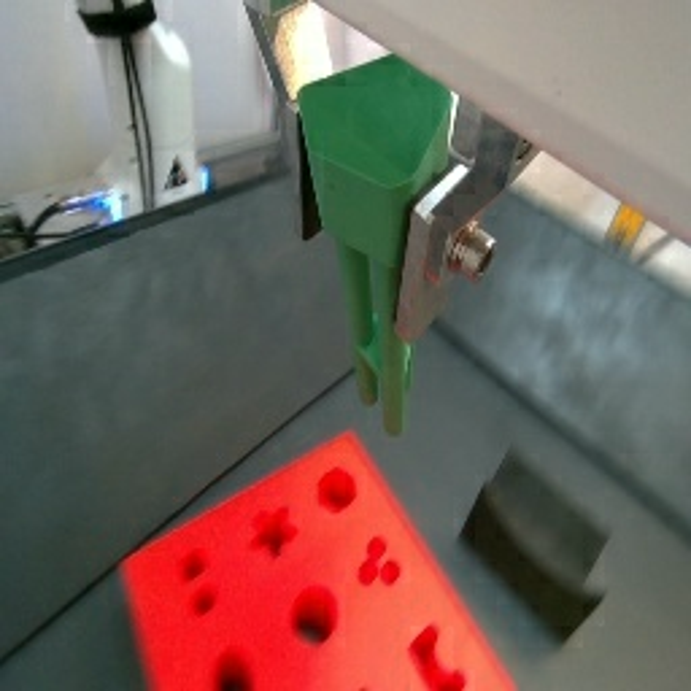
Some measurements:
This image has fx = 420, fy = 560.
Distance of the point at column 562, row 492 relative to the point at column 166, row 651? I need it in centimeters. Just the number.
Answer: 41.7
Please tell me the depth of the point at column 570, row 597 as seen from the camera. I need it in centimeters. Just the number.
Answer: 38.0
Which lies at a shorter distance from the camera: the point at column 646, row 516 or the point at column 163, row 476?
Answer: point at column 163, row 476
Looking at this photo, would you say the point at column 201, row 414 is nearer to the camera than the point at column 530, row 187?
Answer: yes
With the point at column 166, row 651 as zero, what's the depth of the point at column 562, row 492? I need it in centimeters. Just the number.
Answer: 16.8
